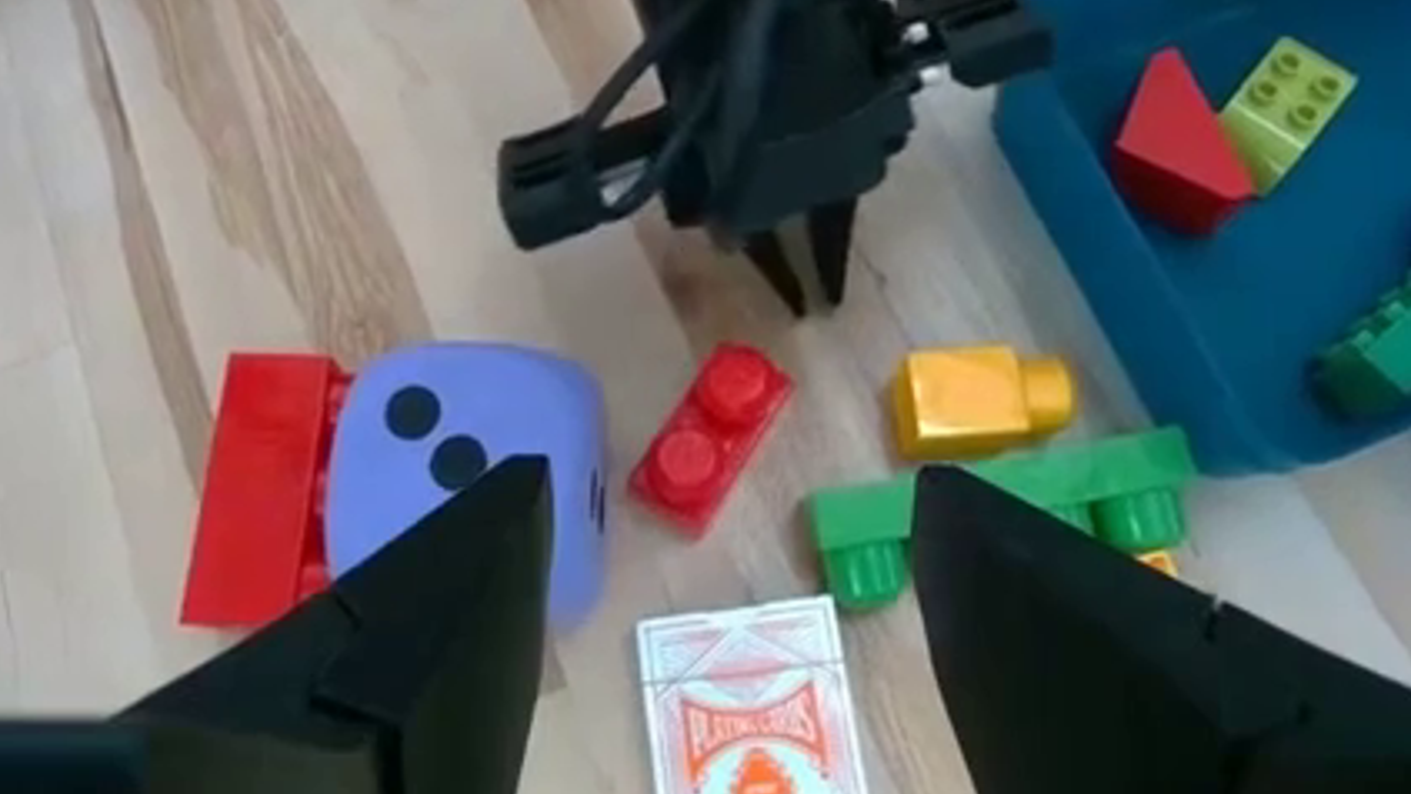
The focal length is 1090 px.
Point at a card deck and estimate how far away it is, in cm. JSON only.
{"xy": [752, 748], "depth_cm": 34.5}
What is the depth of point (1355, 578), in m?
0.368
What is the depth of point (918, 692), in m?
0.365
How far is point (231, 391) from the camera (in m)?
0.383
